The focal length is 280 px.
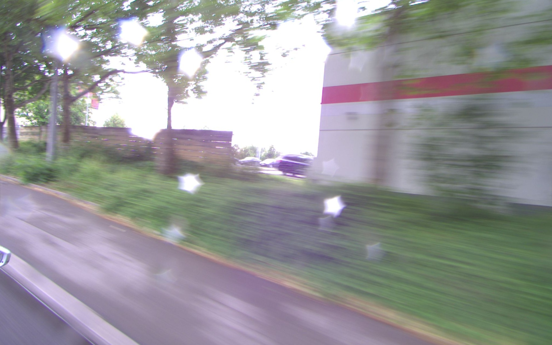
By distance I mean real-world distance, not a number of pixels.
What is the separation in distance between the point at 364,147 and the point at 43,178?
12237mm

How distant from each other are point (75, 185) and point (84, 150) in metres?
10.4

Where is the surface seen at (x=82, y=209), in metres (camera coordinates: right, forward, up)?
(-4.67, 6.80, -0.68)

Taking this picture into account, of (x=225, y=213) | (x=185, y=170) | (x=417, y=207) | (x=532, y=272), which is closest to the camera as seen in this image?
(x=532, y=272)

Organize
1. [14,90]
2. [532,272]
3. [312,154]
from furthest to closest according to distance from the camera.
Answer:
[14,90], [312,154], [532,272]

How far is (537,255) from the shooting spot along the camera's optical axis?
320 centimetres

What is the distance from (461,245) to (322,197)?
6.77 feet

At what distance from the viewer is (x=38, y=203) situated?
694 cm

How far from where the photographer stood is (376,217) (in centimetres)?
472

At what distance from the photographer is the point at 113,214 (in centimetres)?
643

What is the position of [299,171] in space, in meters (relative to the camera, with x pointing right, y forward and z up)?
(0.94, 11.95, 0.36)

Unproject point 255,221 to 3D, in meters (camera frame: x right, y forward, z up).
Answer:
(-0.36, 4.67, -0.65)

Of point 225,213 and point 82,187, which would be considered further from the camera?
point 82,187

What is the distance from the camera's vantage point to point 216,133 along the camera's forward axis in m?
12.7

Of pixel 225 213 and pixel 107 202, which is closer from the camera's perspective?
pixel 225 213

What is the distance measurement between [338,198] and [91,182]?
691cm

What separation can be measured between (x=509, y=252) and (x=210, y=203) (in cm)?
469

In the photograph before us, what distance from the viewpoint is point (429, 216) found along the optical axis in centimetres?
573

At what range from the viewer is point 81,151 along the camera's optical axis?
16.3m

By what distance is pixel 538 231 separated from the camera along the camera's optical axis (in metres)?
3.90

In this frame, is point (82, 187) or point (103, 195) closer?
point (103, 195)

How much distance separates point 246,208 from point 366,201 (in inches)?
83.9

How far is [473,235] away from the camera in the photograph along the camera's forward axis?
451 cm
